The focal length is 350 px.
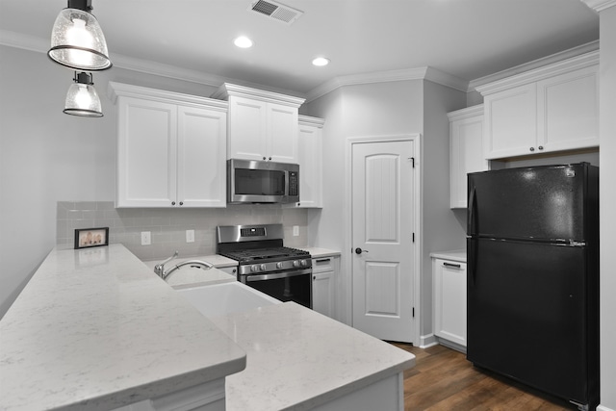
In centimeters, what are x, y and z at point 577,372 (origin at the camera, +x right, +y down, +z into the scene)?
(173, 107, 225)

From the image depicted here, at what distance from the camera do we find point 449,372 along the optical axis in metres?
2.88

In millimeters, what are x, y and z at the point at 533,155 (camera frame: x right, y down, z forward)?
(1938, -430, 3020)

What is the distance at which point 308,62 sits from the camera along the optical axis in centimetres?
327

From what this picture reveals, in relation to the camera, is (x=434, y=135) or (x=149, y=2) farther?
(x=434, y=135)

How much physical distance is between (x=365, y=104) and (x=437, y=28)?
1.06 metres

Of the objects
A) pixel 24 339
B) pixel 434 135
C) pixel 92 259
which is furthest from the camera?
pixel 434 135

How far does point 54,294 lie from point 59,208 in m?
2.12

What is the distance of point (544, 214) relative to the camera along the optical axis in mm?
2402

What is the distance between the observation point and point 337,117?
3730mm

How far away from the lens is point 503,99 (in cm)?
303

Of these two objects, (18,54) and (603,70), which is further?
(18,54)

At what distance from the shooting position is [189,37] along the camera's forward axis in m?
2.75

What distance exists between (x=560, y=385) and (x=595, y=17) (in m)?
2.56

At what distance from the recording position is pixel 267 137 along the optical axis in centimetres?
342

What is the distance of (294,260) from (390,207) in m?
1.09

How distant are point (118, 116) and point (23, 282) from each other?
1502 mm

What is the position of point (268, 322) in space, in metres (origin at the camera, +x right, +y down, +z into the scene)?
(-0.15, 0.44, 1.32)

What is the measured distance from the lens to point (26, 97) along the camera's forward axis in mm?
2771

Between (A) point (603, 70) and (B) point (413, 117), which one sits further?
(B) point (413, 117)

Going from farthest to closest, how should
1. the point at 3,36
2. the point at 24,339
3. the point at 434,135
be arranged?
the point at 434,135 > the point at 3,36 > the point at 24,339

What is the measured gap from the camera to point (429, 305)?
3.46 meters

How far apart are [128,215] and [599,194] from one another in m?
3.60
